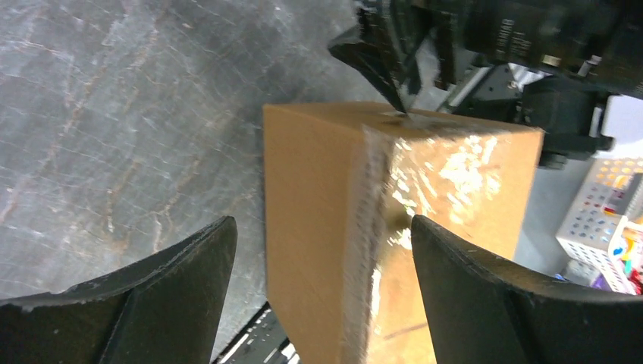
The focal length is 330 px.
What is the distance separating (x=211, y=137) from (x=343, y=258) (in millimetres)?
167

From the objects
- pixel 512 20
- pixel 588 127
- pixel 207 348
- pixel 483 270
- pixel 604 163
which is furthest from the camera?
pixel 604 163

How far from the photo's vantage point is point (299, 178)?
8.63 inches

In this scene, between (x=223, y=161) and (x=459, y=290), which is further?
(x=223, y=161)

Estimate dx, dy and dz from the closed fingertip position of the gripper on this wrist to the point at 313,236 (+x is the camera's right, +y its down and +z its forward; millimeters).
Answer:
(-7, 16, 61)

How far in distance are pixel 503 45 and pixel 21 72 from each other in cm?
29.3

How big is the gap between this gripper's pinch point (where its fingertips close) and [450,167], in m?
0.066

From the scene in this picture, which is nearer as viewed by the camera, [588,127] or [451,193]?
[451,193]

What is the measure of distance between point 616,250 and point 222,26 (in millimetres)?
656

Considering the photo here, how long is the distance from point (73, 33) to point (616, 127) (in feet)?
1.410

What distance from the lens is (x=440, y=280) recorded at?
11.0 cm

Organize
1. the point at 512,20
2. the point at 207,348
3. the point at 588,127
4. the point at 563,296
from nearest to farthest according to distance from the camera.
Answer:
the point at 563,296
the point at 207,348
the point at 512,20
the point at 588,127

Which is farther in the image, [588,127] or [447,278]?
[588,127]

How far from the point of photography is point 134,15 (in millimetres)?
241

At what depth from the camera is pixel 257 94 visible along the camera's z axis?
0.957 feet

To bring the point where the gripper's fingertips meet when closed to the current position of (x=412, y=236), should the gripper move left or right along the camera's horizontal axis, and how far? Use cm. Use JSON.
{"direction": "right", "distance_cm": 4.0}

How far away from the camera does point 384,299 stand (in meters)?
0.160

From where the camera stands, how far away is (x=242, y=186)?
0.296 meters

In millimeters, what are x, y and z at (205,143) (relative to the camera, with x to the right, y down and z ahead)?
(-103, -33, 276)

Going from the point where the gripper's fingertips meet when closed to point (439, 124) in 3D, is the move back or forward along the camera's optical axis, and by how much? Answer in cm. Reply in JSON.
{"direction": "forward", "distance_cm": 3.2}

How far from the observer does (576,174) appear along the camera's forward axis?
570 mm

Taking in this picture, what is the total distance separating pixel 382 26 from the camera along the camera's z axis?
0.466ft

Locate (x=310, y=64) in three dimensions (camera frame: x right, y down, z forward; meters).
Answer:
(-0.016, -0.113, 0.312)

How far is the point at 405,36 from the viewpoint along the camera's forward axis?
0.154 metres

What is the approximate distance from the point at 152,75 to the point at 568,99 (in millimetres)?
355

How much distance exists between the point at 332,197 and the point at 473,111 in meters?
0.287

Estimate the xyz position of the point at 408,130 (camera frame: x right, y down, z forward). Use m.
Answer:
(0.039, -0.026, 0.159)
